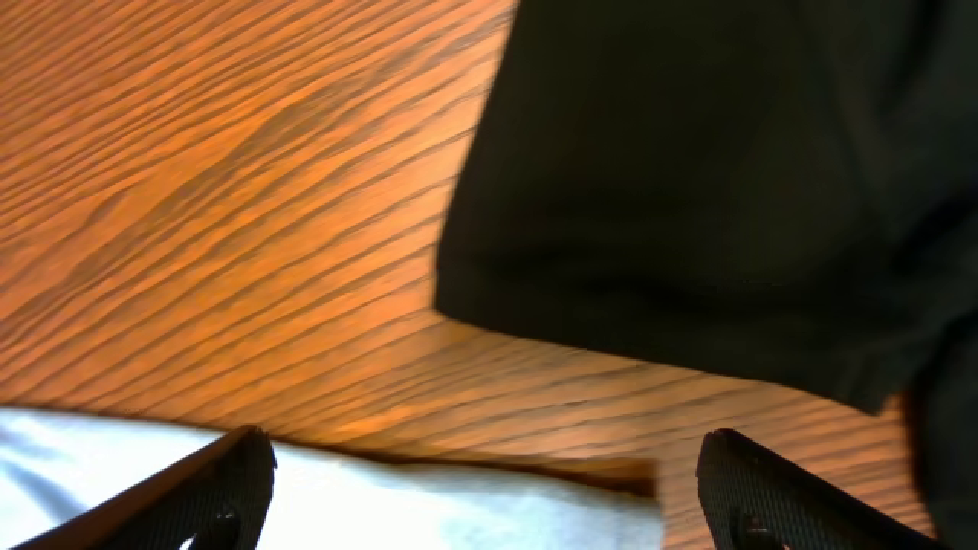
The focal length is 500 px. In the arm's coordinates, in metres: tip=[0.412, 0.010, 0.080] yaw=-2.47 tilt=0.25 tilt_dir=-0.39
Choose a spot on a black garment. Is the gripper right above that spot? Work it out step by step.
Black garment: at (711, 222)
Where the gripper would land: (515, 320)
Error right in the image ≈ 0.063 m
Error up in the image ≈ 0.036 m
Image right, in the arm's axes = (cos(yaw), sin(yaw)) = (cos(-2.47), sin(-2.47)) = (-0.783, -0.622)
Image up, in the arm's axes = (-sin(yaw), cos(yaw)) = (0.622, -0.783)
Move = error right × image right + error up × image up = 0.063 × (-0.783, -0.622) + 0.036 × (0.622, -0.783) = (-0.027, -0.067) m
Target = tip + move = (0.412, 0.010) + (-0.027, -0.067) = (0.385, -0.057) m
Length of the move = √((-0.027)² + (-0.067)²) = 0.072 m
Lined up (within 0.02 m)? 0.072 ≥ 0.02, so no
